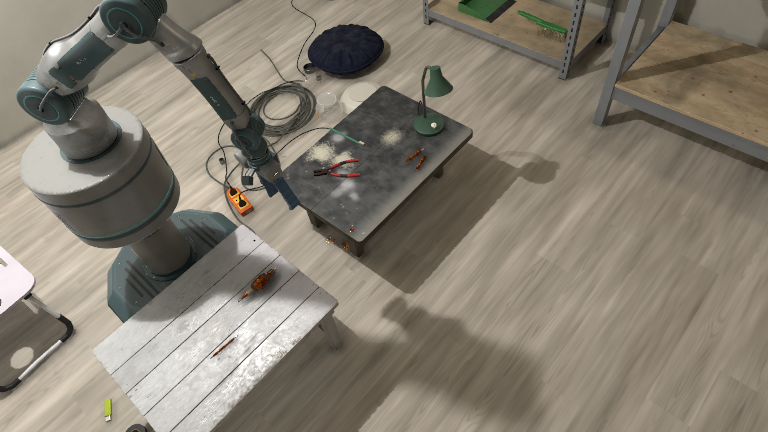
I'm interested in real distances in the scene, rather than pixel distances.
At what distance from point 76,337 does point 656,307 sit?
214.2cm

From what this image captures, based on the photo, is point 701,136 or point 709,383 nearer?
point 709,383

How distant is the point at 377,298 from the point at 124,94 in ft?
6.383

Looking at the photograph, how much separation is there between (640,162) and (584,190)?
0.295 metres

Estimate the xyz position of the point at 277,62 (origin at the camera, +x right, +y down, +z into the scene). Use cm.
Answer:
(-59.6, -85.9, 288.6)

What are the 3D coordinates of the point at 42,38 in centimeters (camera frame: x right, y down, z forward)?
(-170.5, -88.6, 257.6)

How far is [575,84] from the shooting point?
2533mm

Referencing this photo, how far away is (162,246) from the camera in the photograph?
173.6 cm

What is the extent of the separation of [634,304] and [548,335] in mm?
333

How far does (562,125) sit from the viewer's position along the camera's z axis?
2377 millimetres

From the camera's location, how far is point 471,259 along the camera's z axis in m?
2.000

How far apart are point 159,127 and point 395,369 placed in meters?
1.782

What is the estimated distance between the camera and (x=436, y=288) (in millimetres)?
1941

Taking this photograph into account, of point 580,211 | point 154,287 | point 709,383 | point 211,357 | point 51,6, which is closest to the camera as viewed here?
point 211,357

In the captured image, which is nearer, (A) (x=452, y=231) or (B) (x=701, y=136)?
(A) (x=452, y=231)

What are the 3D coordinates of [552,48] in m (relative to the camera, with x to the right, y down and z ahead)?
(0.836, -0.831, 2.559)

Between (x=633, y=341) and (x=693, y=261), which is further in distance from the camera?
(x=693, y=261)

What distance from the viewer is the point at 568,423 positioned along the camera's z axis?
1.612 metres

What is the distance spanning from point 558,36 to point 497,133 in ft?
2.118

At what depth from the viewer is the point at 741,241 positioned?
192.9 centimetres

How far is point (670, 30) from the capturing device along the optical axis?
2.321 meters

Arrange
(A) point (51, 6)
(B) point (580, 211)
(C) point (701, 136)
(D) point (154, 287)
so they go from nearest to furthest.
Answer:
(D) point (154, 287), (B) point (580, 211), (C) point (701, 136), (A) point (51, 6)

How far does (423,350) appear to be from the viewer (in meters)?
1.801
